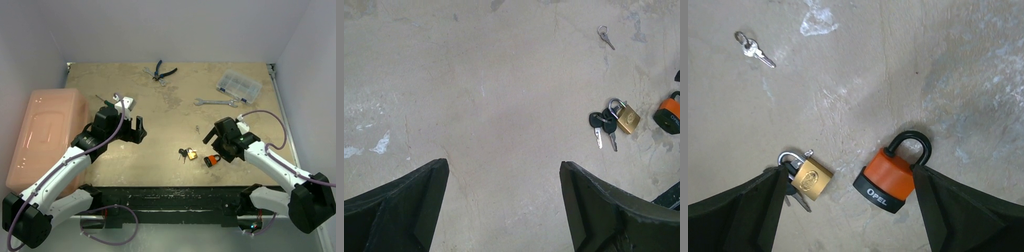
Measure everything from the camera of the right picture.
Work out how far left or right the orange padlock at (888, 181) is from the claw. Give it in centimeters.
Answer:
3cm to the right
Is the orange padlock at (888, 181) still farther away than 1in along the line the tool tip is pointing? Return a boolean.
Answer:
false
